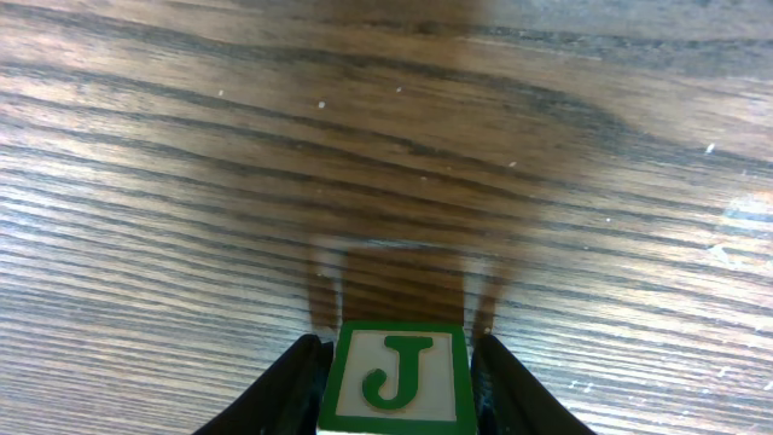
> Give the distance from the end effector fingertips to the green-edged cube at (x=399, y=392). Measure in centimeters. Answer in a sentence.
The gap between the jaw tips and the green-edged cube at (x=399, y=392) is about 1.6 cm.
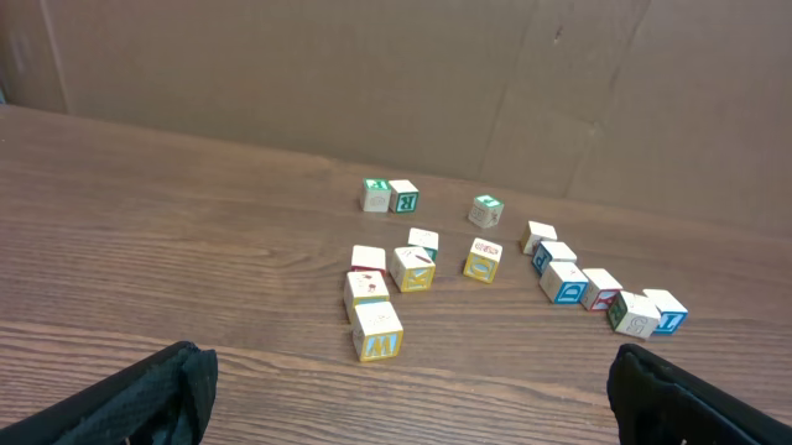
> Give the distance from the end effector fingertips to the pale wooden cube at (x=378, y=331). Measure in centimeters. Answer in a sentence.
The gap between the jaw tips and the pale wooden cube at (x=378, y=331) is about 19.9 cm.
